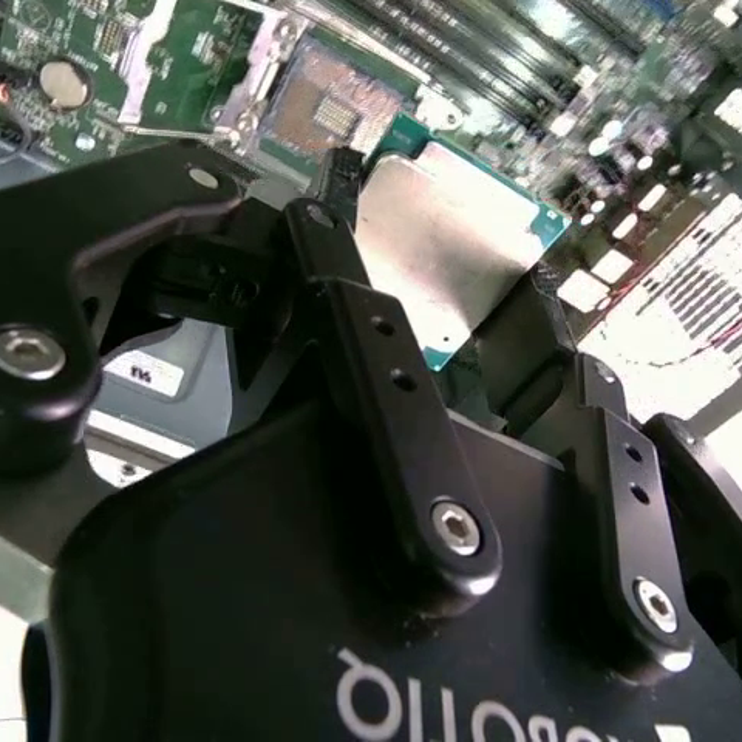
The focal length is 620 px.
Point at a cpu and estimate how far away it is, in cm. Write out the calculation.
Pixel: (447, 248)
Endpoints: (368, 174), (503, 295)
Size in the image = sqrt((503 - 368)^2 + (295 - 174)^2) = 181 px
Physical size ≈ 4.4 cm
Depth = focal length * physical size / size in the image = 620 * 4.4 / 181 = 15.1 cm
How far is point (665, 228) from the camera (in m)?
0.298
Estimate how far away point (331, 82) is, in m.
0.276
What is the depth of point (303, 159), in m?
0.300
